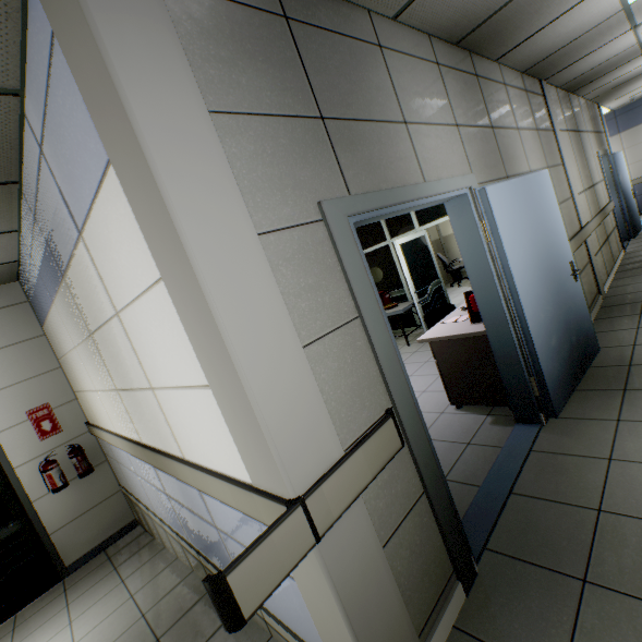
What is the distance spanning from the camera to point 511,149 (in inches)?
143

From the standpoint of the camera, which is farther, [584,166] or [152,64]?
[584,166]

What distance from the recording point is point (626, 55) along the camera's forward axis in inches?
209

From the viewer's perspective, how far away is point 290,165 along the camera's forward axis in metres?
1.56

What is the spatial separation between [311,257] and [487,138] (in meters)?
2.70

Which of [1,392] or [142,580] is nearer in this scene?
[142,580]

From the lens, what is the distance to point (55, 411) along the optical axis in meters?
4.78

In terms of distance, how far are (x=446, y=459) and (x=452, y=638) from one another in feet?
4.76

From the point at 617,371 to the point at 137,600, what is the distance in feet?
16.6

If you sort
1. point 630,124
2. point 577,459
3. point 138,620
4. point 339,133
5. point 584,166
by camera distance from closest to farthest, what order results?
1. point 339,133
2. point 577,459
3. point 138,620
4. point 584,166
5. point 630,124

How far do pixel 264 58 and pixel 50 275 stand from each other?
9.07 feet

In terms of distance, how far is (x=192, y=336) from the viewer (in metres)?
1.37

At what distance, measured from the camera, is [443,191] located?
2426 mm

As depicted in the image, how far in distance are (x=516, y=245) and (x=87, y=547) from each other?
641 centimetres

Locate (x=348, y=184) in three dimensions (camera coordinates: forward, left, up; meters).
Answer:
(1.80, -0.14, 0.70)

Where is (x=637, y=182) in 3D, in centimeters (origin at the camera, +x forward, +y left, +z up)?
(1085, -974, 426)

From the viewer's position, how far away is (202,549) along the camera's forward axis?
282 cm

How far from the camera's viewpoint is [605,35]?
4.17 m

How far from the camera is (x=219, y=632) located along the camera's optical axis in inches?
95.1

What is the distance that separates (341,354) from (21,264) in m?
4.52

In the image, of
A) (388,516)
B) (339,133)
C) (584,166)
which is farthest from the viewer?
(584,166)

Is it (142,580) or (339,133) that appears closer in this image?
(339,133)

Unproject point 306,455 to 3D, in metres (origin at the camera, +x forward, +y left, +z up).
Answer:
(1.34, 0.05, -0.52)
